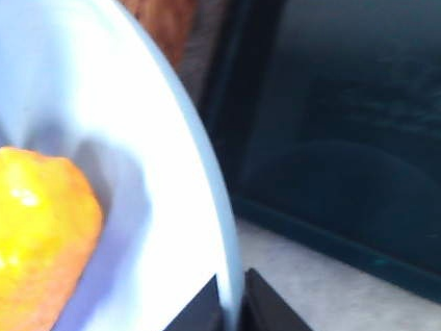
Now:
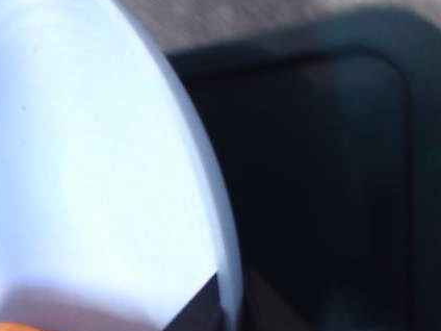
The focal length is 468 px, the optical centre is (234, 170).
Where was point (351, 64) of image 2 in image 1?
out of view
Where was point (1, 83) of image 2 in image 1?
out of view
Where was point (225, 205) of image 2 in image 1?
moved
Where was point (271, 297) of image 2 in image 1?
on the gripper
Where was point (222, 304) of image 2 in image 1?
on the gripper
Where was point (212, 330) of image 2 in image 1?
on the gripper
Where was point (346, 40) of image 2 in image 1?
out of view
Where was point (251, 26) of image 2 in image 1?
out of view
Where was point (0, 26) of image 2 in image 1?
out of view
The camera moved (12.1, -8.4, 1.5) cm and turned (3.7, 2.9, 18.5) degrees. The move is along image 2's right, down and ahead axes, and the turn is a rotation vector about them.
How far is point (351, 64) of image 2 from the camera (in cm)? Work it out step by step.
Same point in image 1: out of view, so can't triangulate
Depth by eye: about 12.6 cm
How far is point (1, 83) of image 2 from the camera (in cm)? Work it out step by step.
Same point in image 1: out of view, so can't triangulate
Depth by eye: about 18.6 cm
